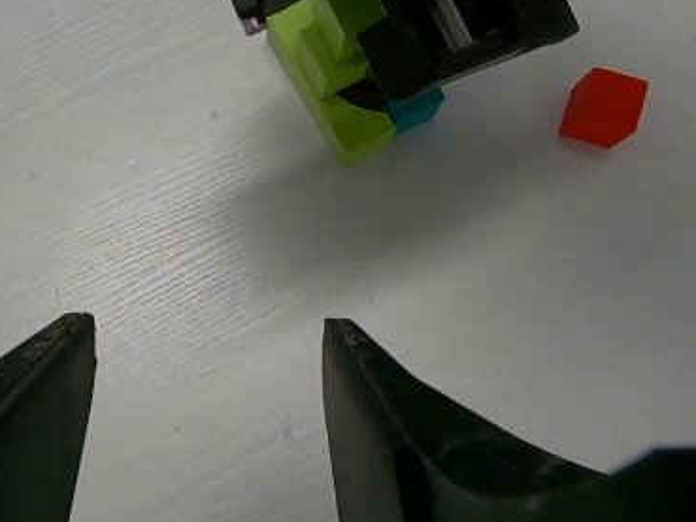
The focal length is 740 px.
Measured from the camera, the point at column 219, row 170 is 34.3 cm away.
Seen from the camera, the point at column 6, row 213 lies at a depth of 32.9 cm.
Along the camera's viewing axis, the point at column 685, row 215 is 36.3 cm out.
